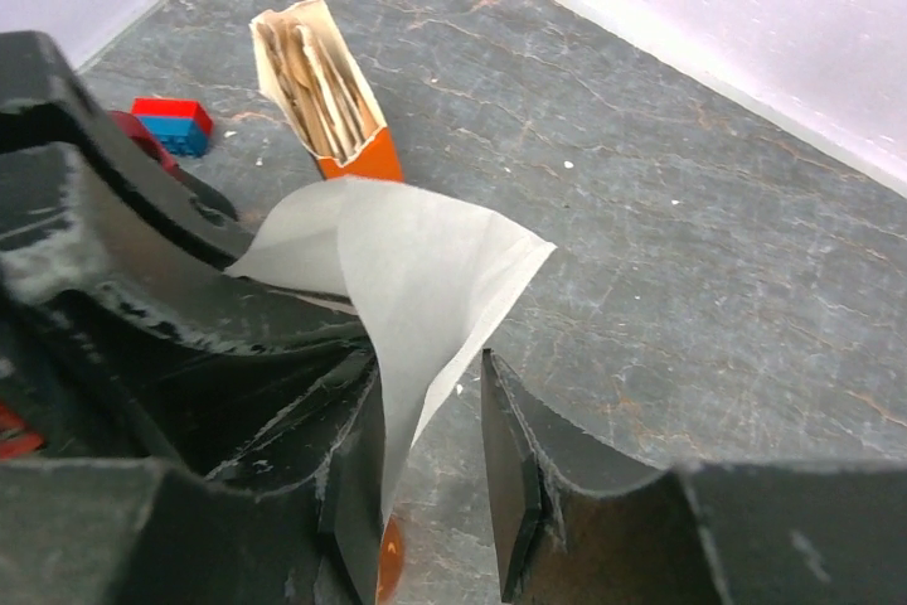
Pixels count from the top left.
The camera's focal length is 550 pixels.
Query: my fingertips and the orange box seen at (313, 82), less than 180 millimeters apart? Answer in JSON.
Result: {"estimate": false}
